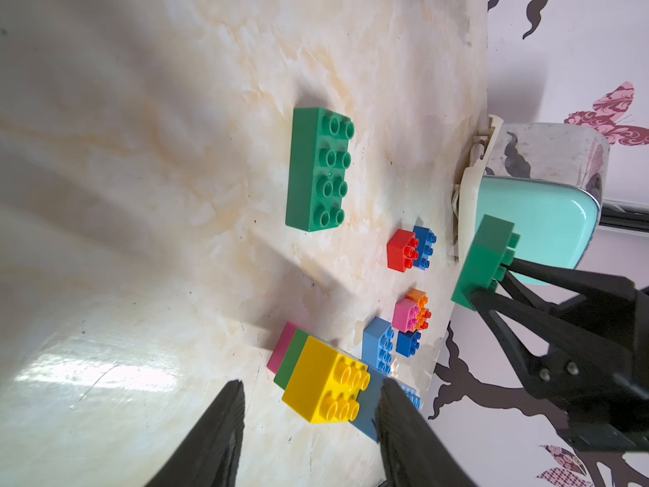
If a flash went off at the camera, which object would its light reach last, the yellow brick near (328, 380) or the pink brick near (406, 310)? the pink brick
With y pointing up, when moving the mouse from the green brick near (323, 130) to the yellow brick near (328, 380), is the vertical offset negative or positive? negative
